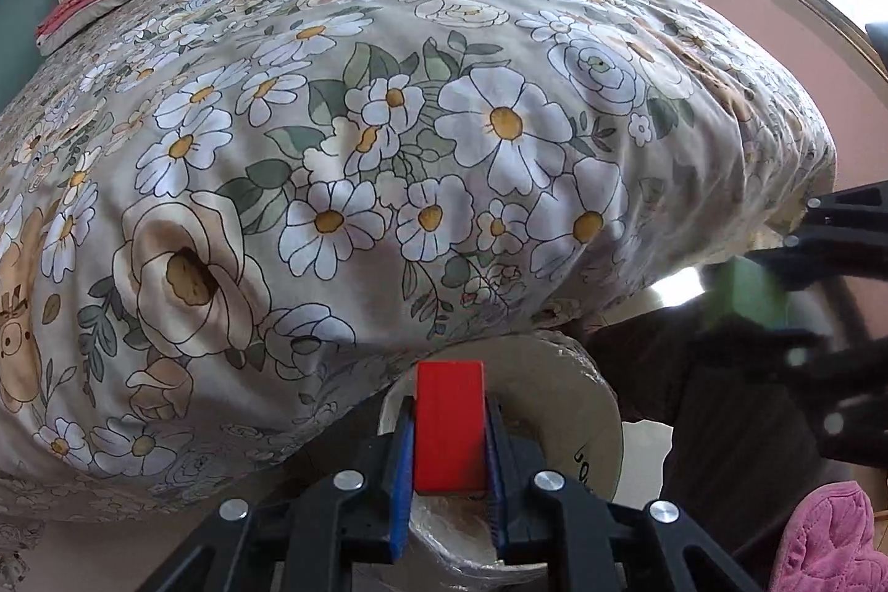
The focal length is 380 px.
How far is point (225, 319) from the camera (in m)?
0.165
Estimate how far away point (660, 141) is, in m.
0.206
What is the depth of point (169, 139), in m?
0.154
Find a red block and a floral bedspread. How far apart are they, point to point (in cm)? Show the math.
Red block: pixel (449, 412), depth ≈ 10.8 cm
Floral bedspread: pixel (360, 141), depth ≈ 16.8 cm
Difference across the image ≈ 12.2 cm
Depth difference = 16.8 − 10.8 = 6.0 cm
Distance = √(difference across the image² + depth difference²) = √(12.2² + 6.0²) = 13.6 cm
